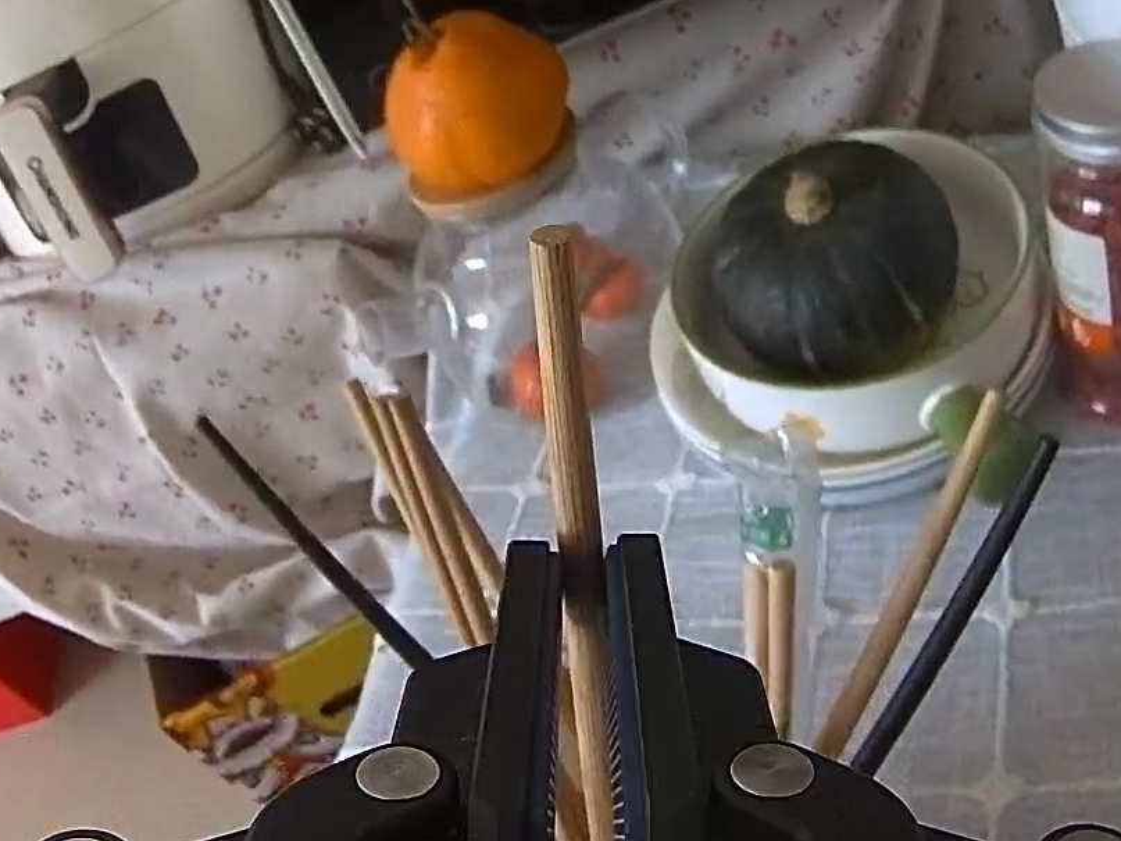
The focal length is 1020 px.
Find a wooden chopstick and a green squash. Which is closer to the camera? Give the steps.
Wooden chopstick: at (882, 642), depth ≈ 19.5 cm
Green squash: at (836, 248), depth ≈ 36.8 cm
Comparison: 19.5 < 36.8
Answer: wooden chopstick
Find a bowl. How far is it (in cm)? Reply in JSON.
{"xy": [982, 335], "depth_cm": 34.6}
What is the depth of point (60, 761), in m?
0.826
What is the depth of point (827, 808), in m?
0.073
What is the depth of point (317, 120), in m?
0.640
